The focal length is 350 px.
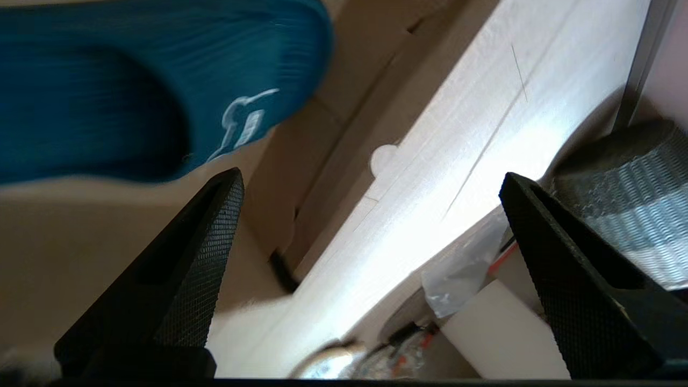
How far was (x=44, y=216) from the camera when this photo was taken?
0.249 meters

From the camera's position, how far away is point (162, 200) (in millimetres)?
308

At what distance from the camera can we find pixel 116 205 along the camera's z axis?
0.937 ft

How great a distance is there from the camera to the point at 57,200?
259 mm

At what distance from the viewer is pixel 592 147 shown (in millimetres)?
784

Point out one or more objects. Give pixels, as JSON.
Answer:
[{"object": "slipper", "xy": [134, 81]}]

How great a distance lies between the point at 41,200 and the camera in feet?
0.829
